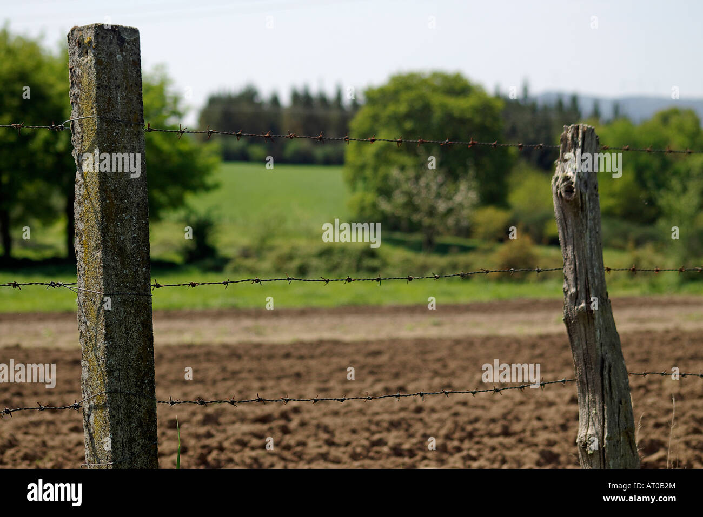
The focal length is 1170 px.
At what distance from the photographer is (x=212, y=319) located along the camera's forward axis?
28.3 m

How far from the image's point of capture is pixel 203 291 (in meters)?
37.9

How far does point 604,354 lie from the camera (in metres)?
6.66

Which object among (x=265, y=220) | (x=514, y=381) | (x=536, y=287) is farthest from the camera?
(x=265, y=220)

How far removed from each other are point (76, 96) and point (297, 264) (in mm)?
38255

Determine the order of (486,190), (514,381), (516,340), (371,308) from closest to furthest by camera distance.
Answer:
(514,381), (516,340), (371,308), (486,190)

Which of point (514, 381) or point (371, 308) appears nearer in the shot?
point (514, 381)

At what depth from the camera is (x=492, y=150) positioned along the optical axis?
2940 inches

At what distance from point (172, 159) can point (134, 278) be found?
146ft

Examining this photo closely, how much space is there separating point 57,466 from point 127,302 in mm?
4616

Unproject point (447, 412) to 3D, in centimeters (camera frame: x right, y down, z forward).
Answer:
(109, 175, 1328)

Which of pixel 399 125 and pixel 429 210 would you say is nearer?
pixel 429 210

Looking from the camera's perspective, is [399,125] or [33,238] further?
[399,125]

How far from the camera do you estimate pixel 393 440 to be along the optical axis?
11648 millimetres

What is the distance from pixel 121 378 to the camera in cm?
605

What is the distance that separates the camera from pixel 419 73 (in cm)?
7437

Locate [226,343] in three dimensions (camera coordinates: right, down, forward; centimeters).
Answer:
(-238, 162, 2222)

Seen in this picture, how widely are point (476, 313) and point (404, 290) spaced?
9.12 meters

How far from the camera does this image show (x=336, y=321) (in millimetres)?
27875

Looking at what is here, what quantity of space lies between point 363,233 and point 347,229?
38.4 ft

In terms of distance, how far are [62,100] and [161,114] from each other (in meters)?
5.17

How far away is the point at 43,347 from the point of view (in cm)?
2120

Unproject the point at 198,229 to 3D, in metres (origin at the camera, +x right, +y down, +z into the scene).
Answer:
(-6.58, -1.23, 50.09)
